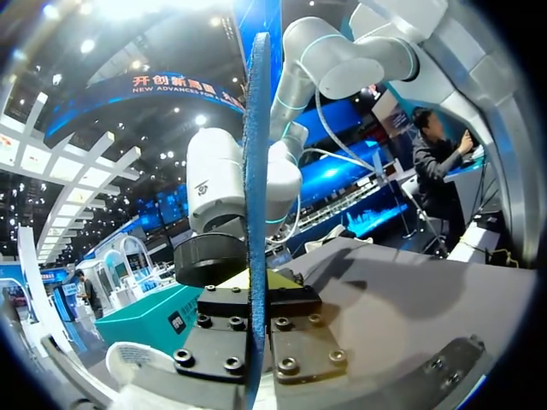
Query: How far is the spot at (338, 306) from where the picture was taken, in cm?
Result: 30.3 centimetres
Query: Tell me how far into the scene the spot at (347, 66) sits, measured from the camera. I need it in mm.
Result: 221 millimetres
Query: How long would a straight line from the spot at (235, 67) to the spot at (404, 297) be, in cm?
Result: 526.3 centimetres
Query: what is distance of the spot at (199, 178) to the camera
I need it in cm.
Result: 22.9 centimetres
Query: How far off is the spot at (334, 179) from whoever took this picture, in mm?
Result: 2267 millimetres
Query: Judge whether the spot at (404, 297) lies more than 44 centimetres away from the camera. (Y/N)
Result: N
